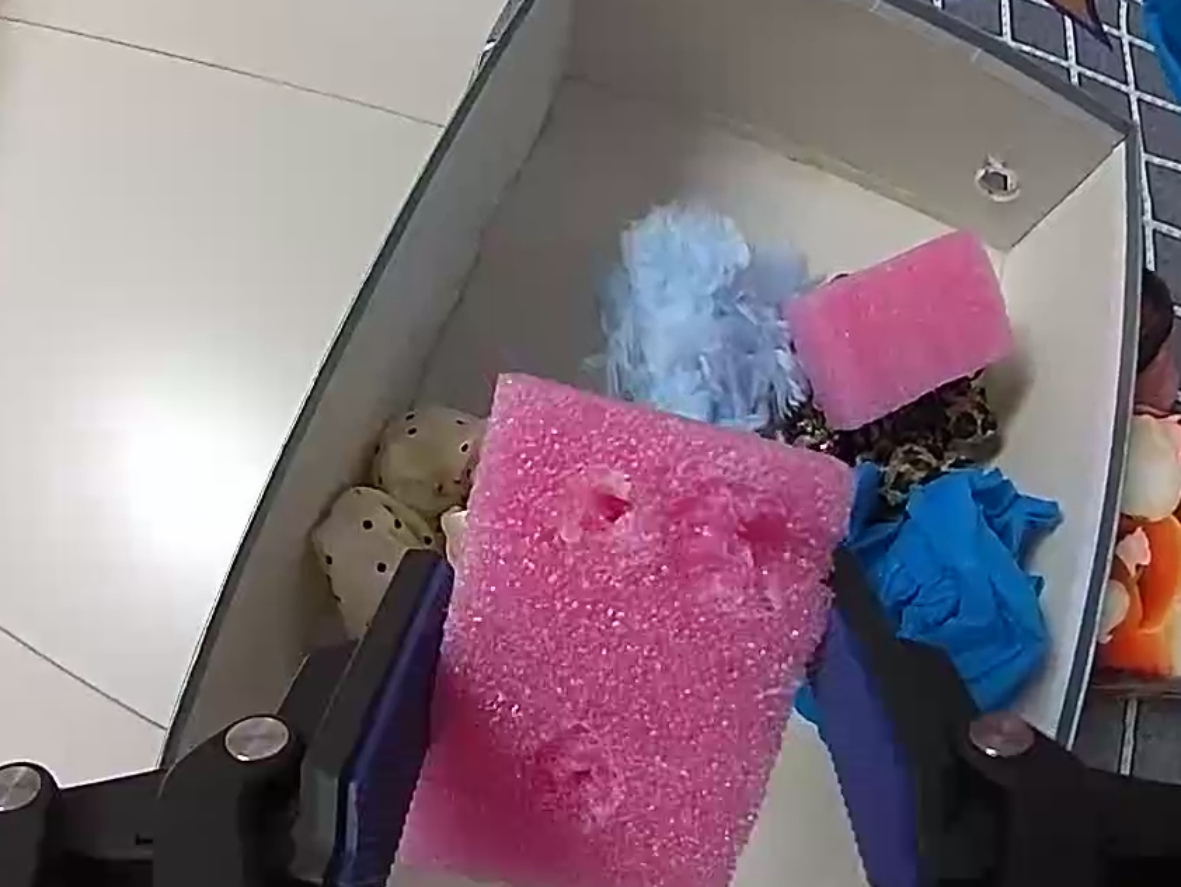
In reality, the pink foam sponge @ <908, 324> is 1.7 in wide.
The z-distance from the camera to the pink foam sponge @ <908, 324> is 9.9 in.
